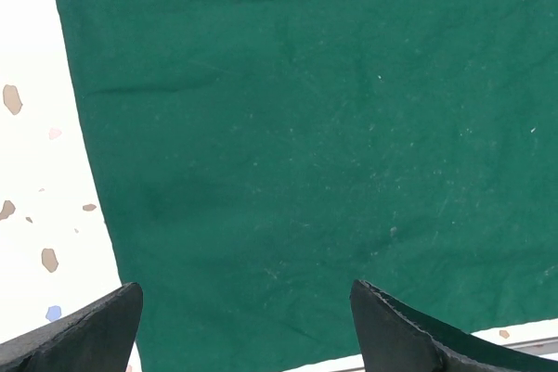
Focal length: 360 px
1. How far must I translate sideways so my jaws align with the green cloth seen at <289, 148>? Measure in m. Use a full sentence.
For the fingers to line up with the green cloth seen at <289, 148>, the hand should shift 0.026 meters to the right.
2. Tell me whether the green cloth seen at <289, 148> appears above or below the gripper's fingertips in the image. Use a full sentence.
The green cloth seen at <289, 148> appears above the gripper's fingertips in the image.
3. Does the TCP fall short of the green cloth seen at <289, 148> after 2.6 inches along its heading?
Yes.
